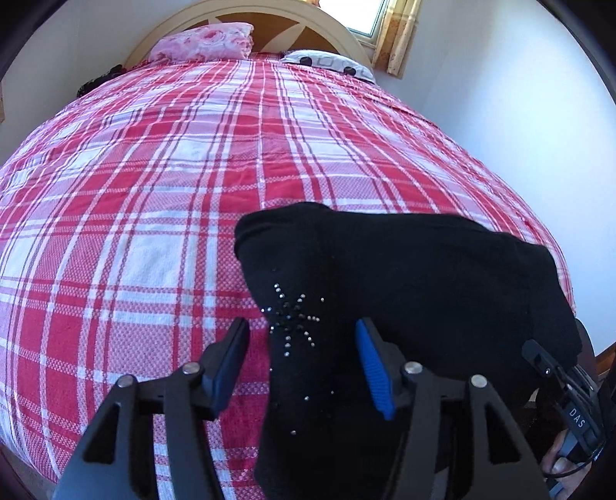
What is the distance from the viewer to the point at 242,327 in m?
0.104

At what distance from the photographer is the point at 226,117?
11.51 inches

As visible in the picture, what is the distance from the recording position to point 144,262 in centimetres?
13.4

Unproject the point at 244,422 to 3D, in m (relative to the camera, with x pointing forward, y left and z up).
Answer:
(0.100, 0.029, -0.083)

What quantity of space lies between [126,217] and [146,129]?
19.4 cm

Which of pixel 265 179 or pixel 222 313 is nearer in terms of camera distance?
pixel 222 313

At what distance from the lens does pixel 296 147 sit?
9.93 inches

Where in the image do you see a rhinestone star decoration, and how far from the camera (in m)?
[295,319], 0.104 m

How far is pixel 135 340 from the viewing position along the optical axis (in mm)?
105

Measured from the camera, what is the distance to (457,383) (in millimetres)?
64

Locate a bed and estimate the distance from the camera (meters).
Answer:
(154, 173), 0.192 meters

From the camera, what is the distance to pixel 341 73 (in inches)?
40.54

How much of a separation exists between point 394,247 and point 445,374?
0.083 metres

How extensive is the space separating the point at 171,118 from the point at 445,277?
39.1 centimetres

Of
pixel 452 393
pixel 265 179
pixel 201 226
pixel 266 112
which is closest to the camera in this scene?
pixel 452 393

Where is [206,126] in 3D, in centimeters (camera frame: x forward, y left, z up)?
(26.6, 12.9, 18.7)

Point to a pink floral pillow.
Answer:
(204, 40)

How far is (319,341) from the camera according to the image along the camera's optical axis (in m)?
0.101

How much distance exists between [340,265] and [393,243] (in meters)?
0.039

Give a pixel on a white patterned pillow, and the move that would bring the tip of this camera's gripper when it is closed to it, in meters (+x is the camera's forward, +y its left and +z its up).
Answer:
(331, 64), offset (0.876, -0.179, 1.198)

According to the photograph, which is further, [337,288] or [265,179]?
[265,179]
